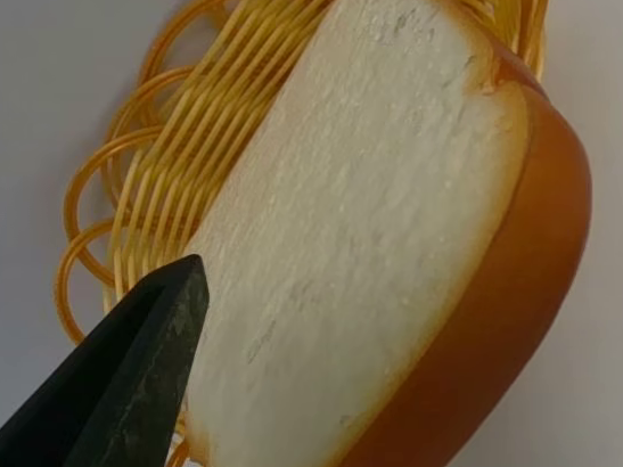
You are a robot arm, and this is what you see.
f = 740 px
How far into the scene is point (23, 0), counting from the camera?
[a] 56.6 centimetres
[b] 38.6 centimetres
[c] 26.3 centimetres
[b]
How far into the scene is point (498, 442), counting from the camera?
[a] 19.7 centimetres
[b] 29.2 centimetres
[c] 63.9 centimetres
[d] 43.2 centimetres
[a]
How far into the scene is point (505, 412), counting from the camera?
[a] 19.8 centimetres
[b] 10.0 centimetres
[a]
